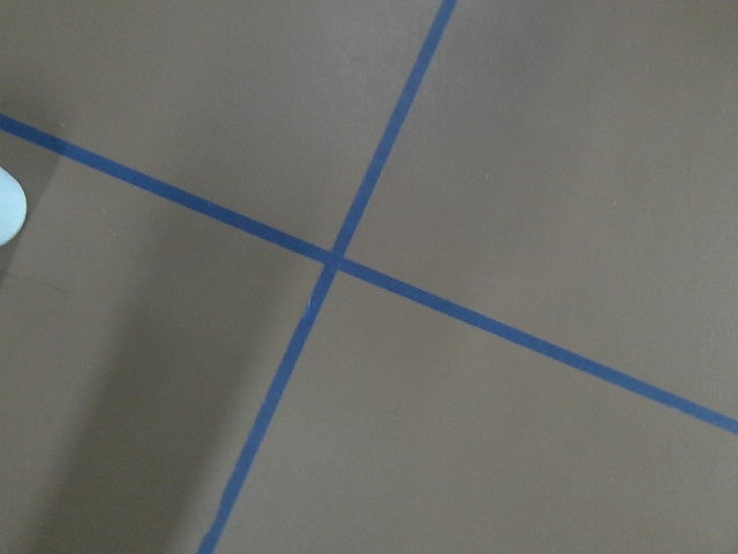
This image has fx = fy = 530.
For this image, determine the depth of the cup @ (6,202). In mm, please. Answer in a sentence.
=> The z-distance from the camera to the cup @ (6,202) is 343 mm.
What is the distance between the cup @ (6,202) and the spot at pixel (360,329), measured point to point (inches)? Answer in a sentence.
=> In the real scene, the cup @ (6,202) and the spot at pixel (360,329) are separated by 9.7 in, point to point.
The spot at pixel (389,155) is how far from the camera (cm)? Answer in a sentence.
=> The spot at pixel (389,155) is at a depth of 38.7 cm.
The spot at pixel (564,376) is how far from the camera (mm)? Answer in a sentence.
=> Seen from the camera, the spot at pixel (564,376) lies at a depth of 393 mm.
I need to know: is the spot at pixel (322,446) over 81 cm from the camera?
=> No
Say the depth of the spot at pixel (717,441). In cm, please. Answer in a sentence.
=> The spot at pixel (717,441) is at a depth of 40.3 cm.
